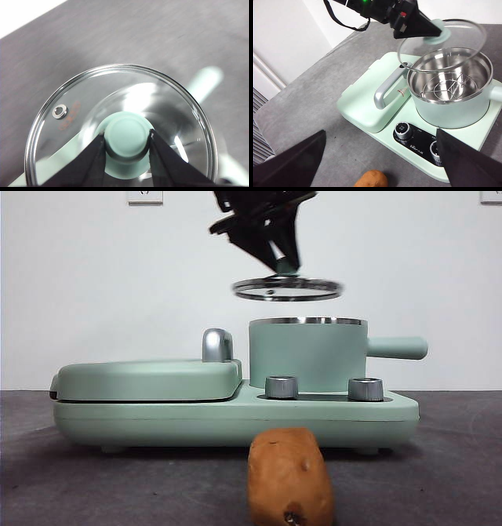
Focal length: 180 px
The spot at (96, 31) appears at a camera distance of 17.2 inches.
The range from the camera to the knob located at (127, 136) is 4.3 inches.
Seen from the camera, the spot at (35, 53) lies at a depth of 15.9 inches.
The camera sees the spot at (129, 29) at a depth of 17.5 inches.
The range from the camera to the spot at (25, 139) is 12.9 inches.
Seen from the camera, the spot at (60, 72) lies at a depth of 15.3 inches.
Measured in 3D, the distance from the spot at (25, 139) to the knob located at (127, 136) is 11.4 inches.
The spot at (82, 67) lies at roughly 15.5 inches from the camera.
